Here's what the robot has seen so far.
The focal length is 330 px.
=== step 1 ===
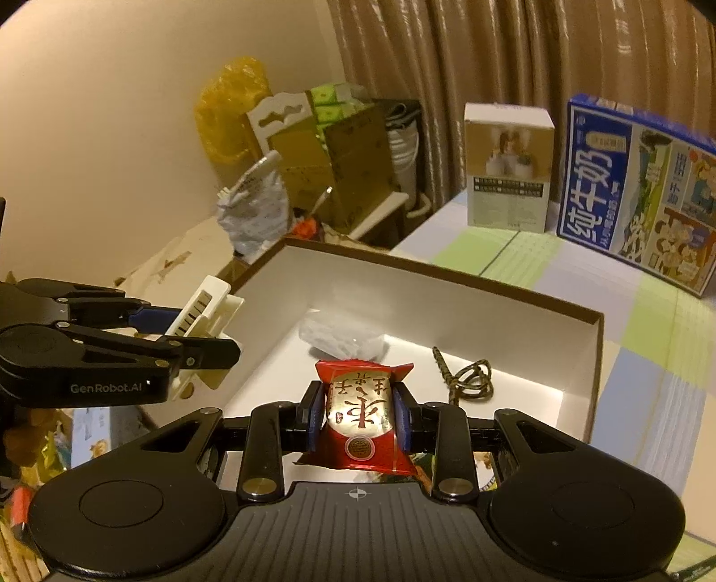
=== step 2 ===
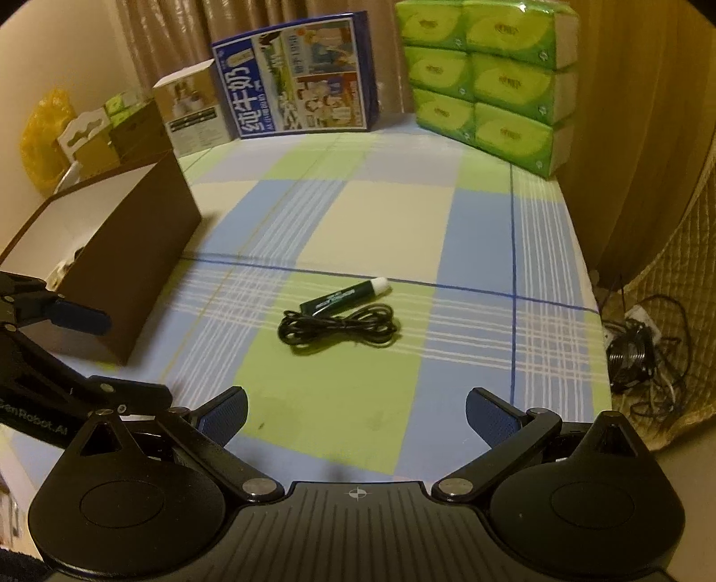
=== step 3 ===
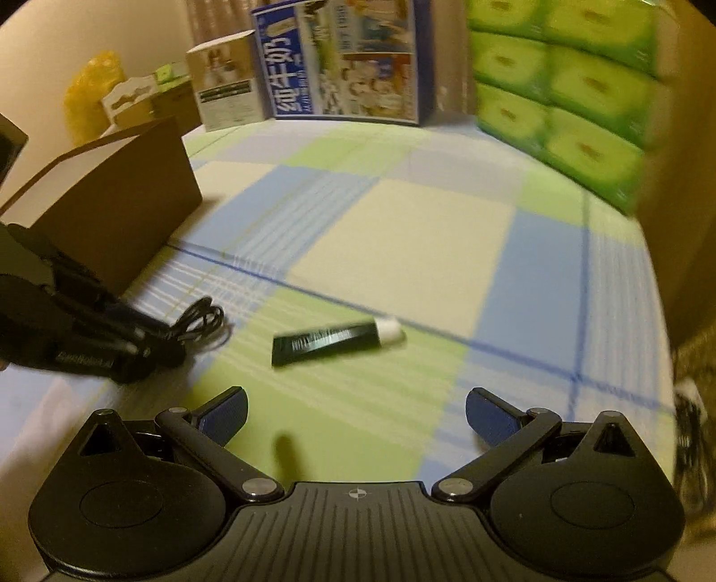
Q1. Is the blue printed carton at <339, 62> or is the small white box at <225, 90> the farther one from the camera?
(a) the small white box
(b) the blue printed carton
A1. a

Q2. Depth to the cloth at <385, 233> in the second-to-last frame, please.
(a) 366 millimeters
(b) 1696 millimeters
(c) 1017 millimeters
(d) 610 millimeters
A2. a

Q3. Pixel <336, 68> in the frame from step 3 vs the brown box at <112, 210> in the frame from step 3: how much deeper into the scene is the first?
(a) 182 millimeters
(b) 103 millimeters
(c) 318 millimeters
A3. a

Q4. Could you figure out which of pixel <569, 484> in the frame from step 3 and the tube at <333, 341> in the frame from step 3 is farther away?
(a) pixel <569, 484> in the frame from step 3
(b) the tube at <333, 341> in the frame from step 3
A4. b

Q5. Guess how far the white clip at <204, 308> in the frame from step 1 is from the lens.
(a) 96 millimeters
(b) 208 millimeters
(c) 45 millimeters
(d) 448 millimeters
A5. b

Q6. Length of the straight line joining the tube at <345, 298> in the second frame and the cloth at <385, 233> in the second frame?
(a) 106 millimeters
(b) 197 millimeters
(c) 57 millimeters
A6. a

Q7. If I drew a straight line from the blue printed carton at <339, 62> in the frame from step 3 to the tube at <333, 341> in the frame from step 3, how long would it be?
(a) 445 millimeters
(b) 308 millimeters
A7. a

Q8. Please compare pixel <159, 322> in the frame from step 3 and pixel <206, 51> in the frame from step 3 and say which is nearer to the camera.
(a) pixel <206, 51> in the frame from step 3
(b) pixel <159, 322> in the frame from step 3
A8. b

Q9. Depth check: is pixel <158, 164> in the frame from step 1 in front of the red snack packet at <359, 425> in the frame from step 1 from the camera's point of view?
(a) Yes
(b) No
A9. b

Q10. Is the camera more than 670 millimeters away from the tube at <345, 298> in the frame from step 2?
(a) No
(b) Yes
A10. a

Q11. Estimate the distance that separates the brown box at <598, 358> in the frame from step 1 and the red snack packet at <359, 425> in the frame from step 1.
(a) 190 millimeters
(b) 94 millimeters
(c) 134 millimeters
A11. a

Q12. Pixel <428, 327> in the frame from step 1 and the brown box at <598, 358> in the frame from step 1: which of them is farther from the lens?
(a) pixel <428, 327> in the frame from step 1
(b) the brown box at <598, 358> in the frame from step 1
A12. a

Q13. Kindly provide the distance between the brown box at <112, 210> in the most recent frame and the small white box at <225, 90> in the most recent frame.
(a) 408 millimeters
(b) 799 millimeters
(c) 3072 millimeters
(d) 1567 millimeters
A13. a

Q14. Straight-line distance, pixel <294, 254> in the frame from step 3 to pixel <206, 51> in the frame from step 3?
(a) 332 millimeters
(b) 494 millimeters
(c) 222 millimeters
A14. b

